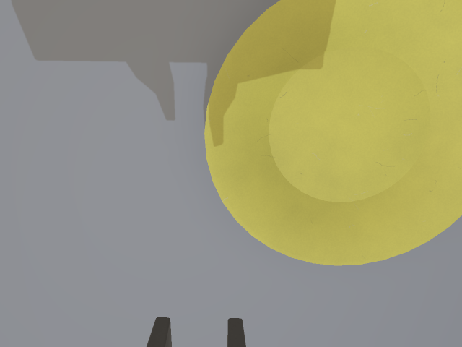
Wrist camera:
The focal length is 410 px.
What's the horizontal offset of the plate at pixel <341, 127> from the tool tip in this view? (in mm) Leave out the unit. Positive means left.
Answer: -71
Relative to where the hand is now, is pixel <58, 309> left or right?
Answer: left
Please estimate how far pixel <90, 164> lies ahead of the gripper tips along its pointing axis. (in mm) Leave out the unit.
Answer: 113
